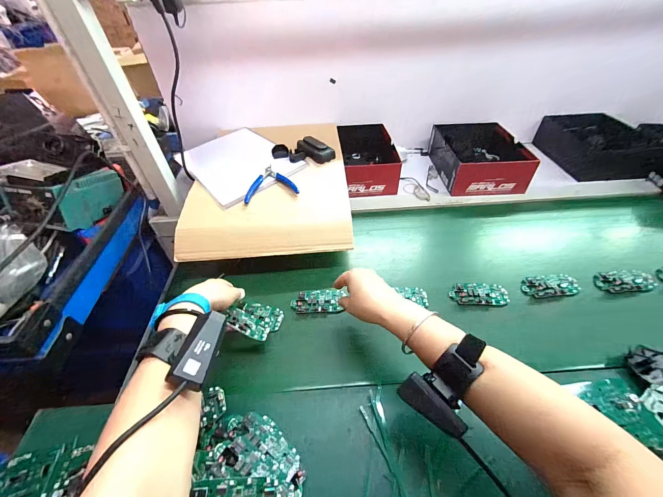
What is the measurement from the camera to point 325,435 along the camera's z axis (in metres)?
0.375

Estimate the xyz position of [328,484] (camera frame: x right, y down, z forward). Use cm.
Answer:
(-0.4, 27.8, 34.1)

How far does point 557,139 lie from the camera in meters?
0.810

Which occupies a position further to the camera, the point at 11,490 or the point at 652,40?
the point at 652,40

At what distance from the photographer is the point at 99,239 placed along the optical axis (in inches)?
20.91

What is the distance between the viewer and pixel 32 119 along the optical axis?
2.079 ft

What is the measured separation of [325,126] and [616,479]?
833 millimetres

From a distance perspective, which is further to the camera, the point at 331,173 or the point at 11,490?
the point at 331,173

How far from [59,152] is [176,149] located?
0.286 metres

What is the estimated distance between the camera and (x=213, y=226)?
563 millimetres

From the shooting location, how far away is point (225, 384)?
42.5 cm

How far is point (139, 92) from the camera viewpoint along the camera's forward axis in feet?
3.586

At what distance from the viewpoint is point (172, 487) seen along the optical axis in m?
0.223

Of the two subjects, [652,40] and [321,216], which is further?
[652,40]

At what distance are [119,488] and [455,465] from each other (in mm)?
346

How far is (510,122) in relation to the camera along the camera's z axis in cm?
86.3

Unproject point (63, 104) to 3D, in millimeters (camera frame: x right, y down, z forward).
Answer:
(-1009, -541, 1088)

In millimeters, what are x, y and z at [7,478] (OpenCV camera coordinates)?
(-382, 271, 341)

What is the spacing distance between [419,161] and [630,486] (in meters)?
0.763

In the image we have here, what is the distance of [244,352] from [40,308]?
28.6 cm

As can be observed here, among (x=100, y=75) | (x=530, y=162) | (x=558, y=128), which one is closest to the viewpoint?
(x=100, y=75)

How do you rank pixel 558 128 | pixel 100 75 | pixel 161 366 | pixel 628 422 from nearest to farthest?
1. pixel 161 366
2. pixel 628 422
3. pixel 100 75
4. pixel 558 128

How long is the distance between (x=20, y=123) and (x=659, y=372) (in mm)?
1243
